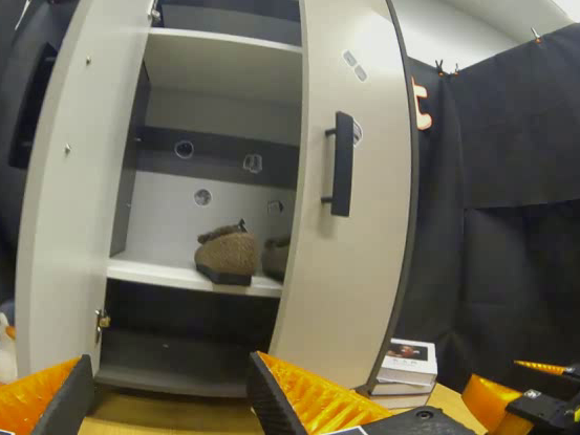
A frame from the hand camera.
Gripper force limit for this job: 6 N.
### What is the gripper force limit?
6 N

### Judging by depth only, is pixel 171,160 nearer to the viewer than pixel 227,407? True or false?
false

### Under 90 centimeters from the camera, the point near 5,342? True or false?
true

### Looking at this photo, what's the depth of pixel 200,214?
~73.2 centimeters

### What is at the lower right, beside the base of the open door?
A stack of books

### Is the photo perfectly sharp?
No, the image is somewhat soft and grainy.

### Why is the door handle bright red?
The door handle isn't red; it is black.

